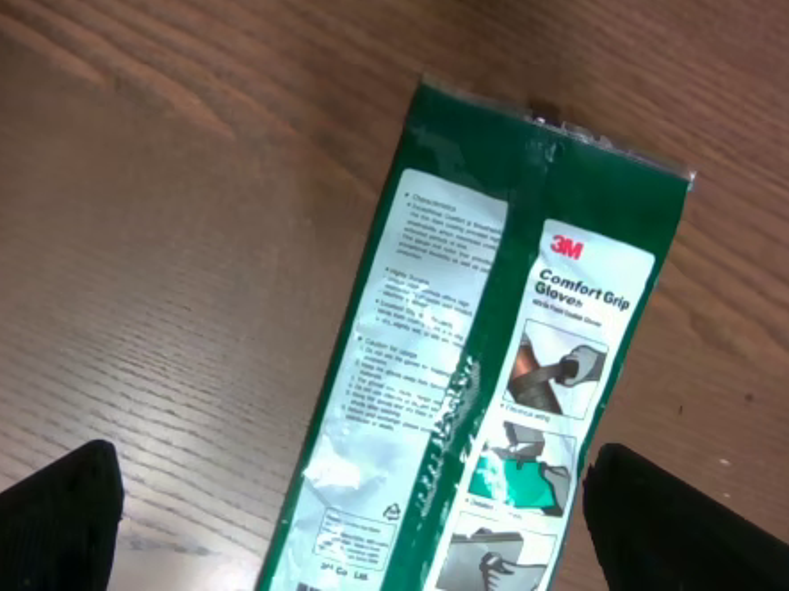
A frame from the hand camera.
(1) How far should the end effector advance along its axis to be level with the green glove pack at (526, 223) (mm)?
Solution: Roughly 175 mm.
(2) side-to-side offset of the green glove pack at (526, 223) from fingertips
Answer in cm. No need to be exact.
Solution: Right 8 cm.
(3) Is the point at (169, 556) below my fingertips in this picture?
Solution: Yes.
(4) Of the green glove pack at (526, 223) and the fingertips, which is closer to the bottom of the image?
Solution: The fingertips.
